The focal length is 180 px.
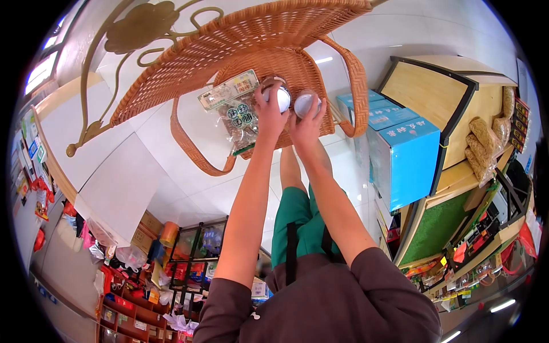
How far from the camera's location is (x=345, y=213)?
35.2 cm

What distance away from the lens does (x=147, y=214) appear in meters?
1.709

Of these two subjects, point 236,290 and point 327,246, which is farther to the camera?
point 327,246

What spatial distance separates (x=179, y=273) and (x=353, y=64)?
6.636ft

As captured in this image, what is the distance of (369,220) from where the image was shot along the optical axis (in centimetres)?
190.9

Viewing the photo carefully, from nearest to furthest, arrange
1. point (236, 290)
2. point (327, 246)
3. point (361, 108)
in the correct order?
point (236, 290)
point (361, 108)
point (327, 246)

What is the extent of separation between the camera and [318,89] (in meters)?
0.550

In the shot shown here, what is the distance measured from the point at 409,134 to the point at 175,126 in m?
0.721

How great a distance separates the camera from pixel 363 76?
333mm

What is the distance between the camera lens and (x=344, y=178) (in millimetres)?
1641

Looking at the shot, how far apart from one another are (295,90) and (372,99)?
51.3cm

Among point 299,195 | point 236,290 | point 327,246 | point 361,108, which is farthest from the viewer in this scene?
point 299,195

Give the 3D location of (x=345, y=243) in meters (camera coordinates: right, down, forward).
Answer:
(0.130, 0.127, 0.318)

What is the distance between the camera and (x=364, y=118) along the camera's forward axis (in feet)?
1.400

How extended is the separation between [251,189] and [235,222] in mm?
71

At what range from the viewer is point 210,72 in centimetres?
39.1

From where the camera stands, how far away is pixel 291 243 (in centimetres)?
56.7

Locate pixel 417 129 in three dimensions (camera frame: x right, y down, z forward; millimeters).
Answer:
(481, -176, 459)

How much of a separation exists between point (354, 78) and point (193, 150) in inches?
18.90

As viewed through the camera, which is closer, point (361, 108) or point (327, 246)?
point (361, 108)

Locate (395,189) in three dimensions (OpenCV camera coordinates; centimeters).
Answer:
(45.8, 4.0, 58.9)

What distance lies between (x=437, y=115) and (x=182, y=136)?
36.26 inches
